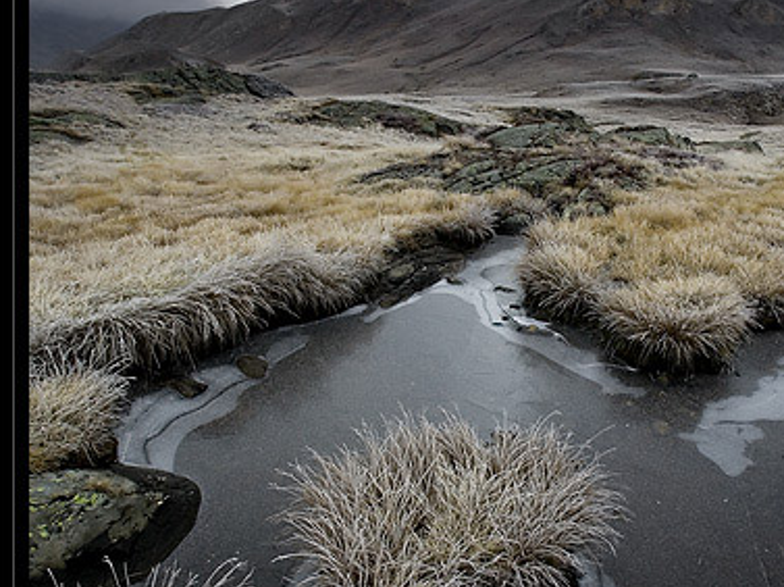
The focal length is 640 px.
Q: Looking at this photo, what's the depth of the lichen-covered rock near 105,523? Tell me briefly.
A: 1.61 metres from the camera.
